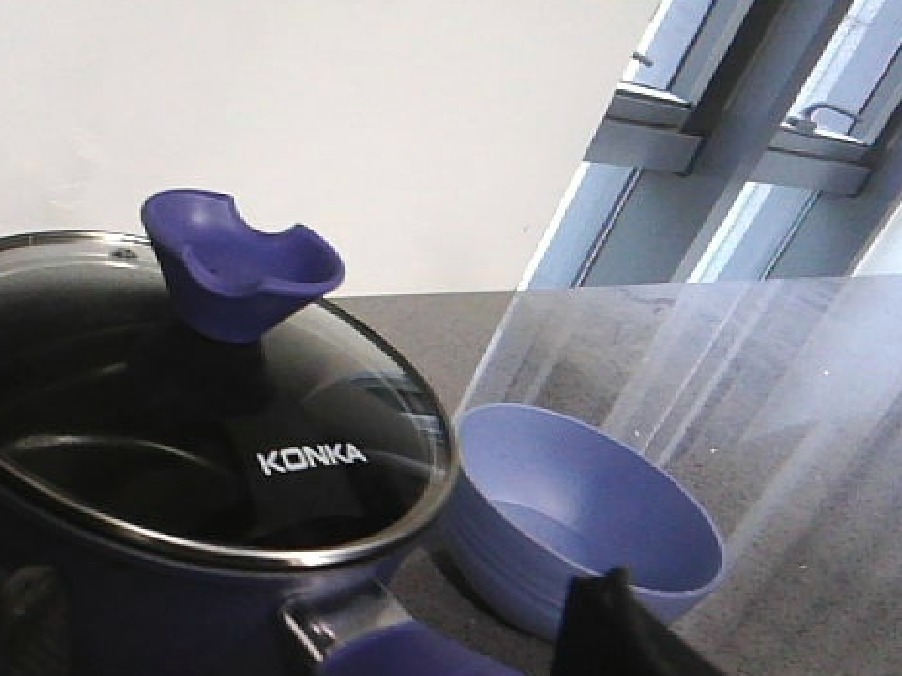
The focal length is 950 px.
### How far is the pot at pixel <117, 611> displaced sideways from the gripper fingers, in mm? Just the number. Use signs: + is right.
-48

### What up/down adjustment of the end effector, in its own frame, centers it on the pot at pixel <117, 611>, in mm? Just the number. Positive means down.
65

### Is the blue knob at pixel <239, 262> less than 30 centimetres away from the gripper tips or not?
Yes

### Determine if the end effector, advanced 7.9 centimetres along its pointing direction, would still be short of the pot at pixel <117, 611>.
Yes

